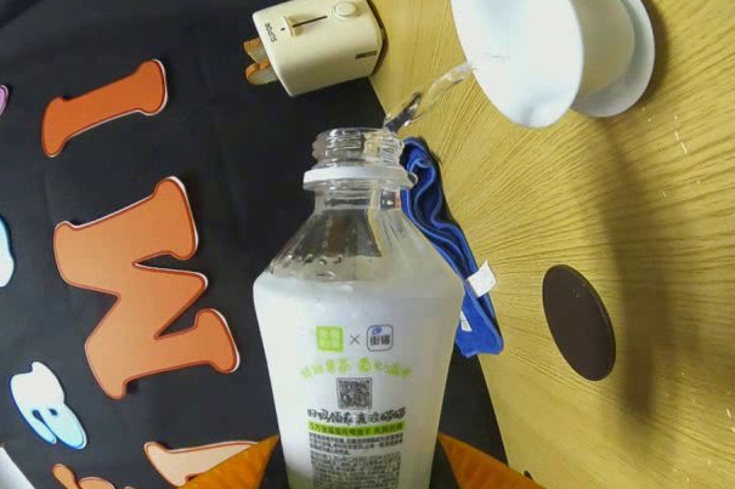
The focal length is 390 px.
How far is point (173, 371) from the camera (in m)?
0.566
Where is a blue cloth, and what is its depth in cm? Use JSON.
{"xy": [422, 199], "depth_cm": 44.3}
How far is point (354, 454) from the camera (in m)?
0.091
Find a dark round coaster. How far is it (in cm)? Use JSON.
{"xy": [574, 306], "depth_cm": 24.0}
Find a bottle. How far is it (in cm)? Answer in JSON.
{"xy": [357, 290], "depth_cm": 8.3}
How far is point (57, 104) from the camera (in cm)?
54.3
